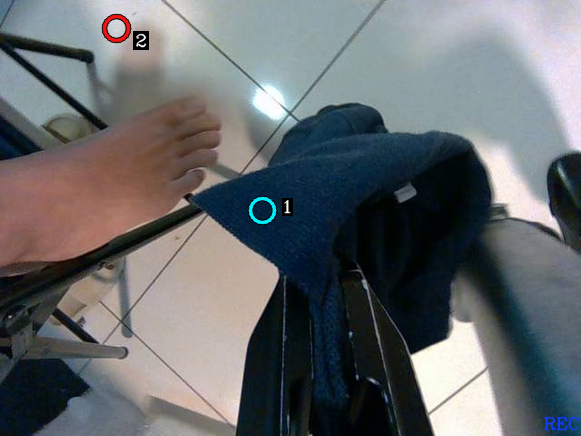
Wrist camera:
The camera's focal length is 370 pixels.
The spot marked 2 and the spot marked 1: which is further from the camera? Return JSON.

{"result": "spot marked 2"}

